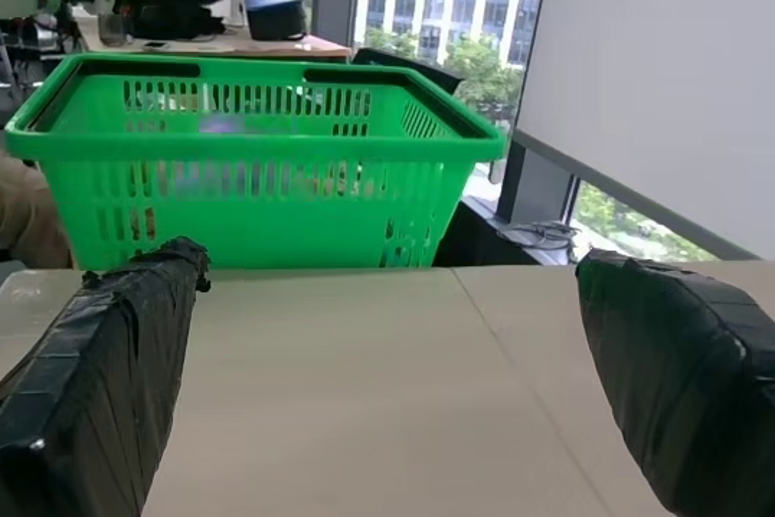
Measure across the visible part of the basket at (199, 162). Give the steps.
Real size ≈ 32.6 cm
Endpoints: (38, 162), (476, 162)
Apparent size = 476 - 38 = 438 px
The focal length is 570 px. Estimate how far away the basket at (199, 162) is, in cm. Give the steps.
Distance = focal length * real size / apparent size = 570 * 32.6 / 438 = 42.4 cm
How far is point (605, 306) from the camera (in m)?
0.091
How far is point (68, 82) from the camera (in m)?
0.460
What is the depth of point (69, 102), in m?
0.461
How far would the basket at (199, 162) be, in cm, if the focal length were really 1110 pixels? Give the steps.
Distance = focal length * real size / apparent size = 1110 * 32.6 / 438 = 82.6 cm
